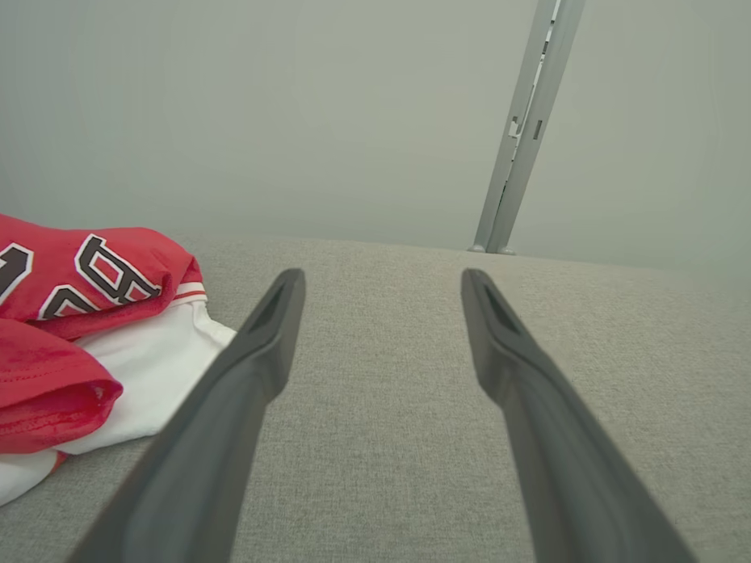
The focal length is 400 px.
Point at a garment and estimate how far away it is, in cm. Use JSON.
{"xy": [2, 336], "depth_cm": 18.7}
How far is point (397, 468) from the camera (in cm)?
23.0
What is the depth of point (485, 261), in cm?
48.3
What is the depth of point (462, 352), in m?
0.319
